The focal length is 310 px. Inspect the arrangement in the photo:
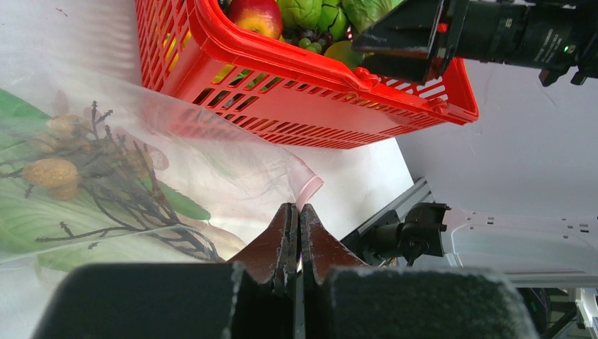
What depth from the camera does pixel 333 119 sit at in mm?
391

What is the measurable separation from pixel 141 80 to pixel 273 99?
7.54 inches

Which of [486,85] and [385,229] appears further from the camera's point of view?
[486,85]

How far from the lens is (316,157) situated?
0.556 m

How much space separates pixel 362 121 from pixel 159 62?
254 mm

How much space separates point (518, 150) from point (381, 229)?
0.384m

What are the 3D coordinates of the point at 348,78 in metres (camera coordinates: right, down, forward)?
(0.037, -0.080, 0.249)

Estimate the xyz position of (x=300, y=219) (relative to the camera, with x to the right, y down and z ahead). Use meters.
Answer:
(-0.002, 0.017, 0.120)

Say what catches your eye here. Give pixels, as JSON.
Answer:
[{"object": "pink zipper strip", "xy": [309, 188]}, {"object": "bag", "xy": [141, 162]}]

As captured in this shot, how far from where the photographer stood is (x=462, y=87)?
47.0 centimetres

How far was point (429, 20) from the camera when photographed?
293 millimetres

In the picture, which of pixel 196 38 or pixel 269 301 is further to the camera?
pixel 196 38

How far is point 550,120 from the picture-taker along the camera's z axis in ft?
2.066

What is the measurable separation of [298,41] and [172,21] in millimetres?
225

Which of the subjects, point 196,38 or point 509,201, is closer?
point 196,38

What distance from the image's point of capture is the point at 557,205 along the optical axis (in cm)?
66.7

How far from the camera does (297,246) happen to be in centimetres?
10.2

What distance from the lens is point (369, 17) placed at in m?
0.457
